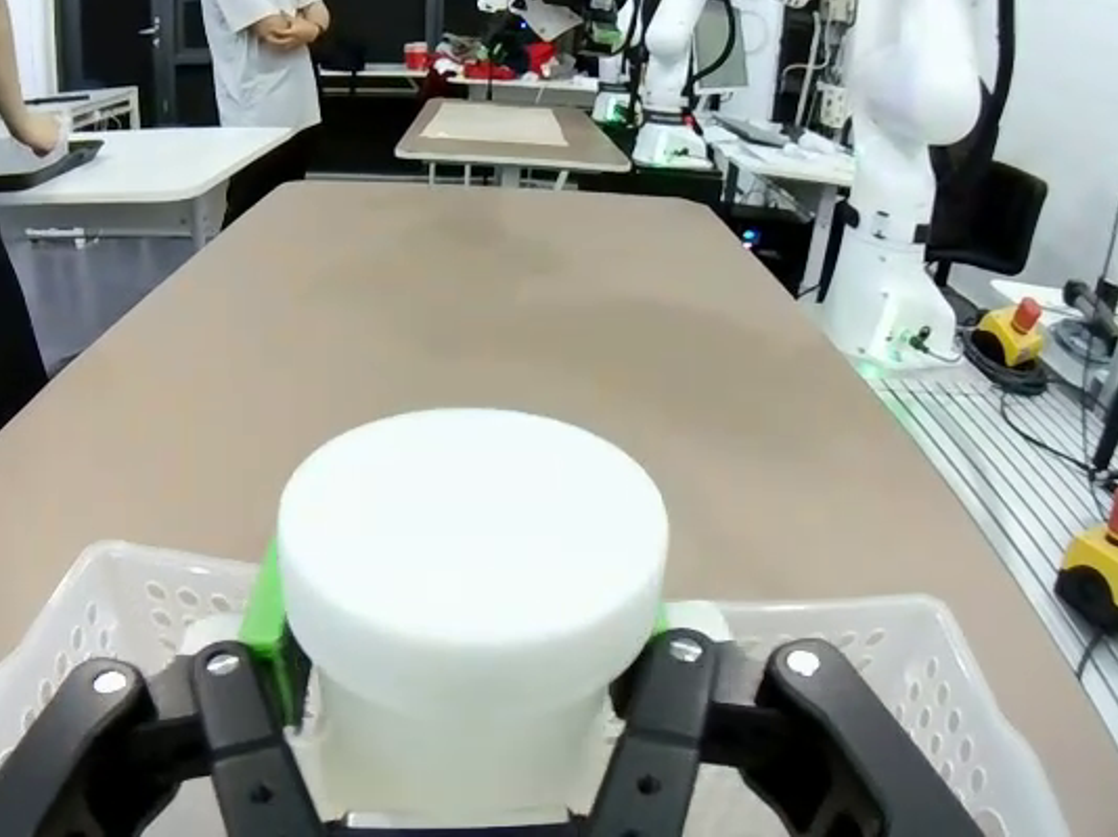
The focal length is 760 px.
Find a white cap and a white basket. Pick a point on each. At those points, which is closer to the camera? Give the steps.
White cap: at (472, 555), depth ≈ 9.0 cm
White basket: at (128, 601), depth ≈ 22.2 cm
Depths: 9.0 < 22.2
Closer to the camera: white cap
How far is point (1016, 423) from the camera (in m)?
0.736
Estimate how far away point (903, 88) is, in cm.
69.6
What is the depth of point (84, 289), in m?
3.055
